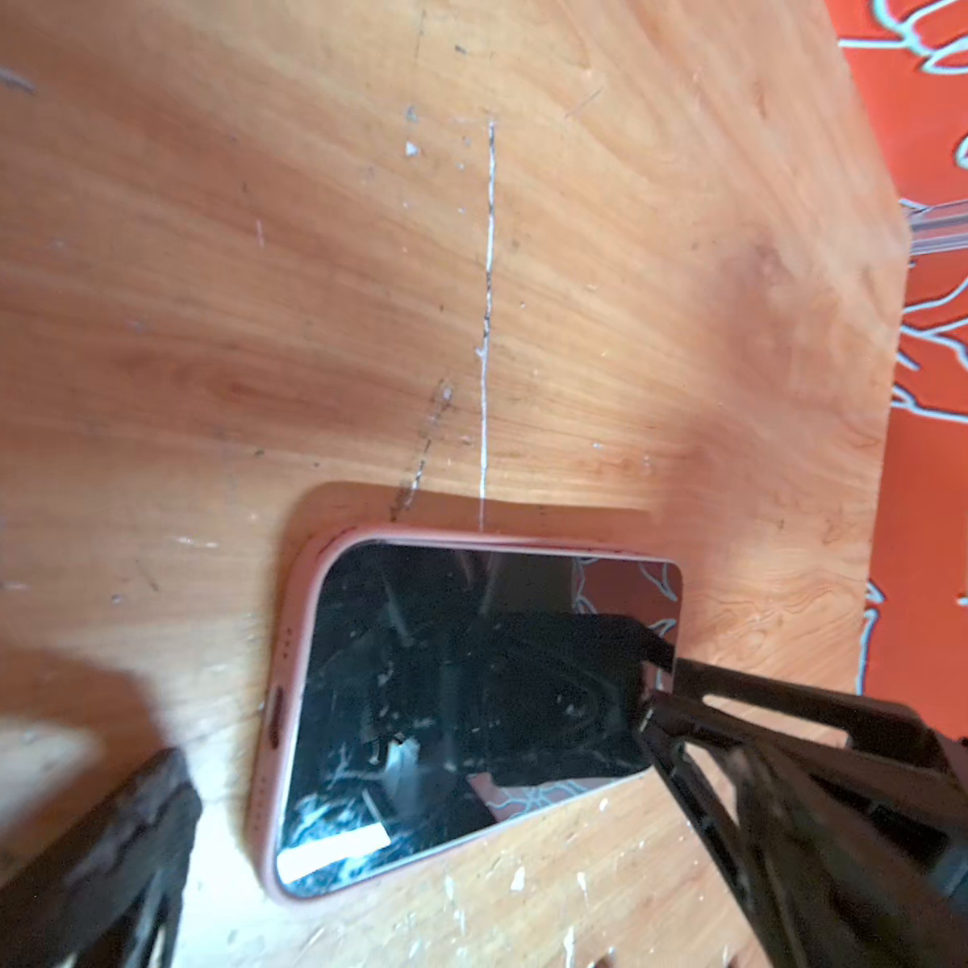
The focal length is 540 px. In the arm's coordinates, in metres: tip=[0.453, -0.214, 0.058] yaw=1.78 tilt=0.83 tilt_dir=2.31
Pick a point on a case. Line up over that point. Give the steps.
Case: at (286, 670)
Going straight down, the gripper lands at: (351, 710)
Error right in the image ≈ -0.013 m
Error up in the image ≈ 0.011 m
Image right, in the arm's axes = (cos(yaw), sin(yaw)) = (cos(1.78), sin(1.78)) = (-0.208, 0.978)
Image up, in the arm's axes = (-sin(yaw), cos(yaw)) = (-0.978, -0.208)
Move = error right * image right + error up * image up = -0.013 * (-0.208, 0.978) + 0.011 * (-0.978, -0.208) = (-0.008, -0.015) m
New position = tip + move = (0.453, -0.214) + (-0.008, -0.015) = (0.445, -0.229) m
Length of the move = sqrt((-0.008)^2 + (-0.015)^2) = 0.017 m
Lined up already (within 0.02 m)? 0.017 < 0.02, so yes
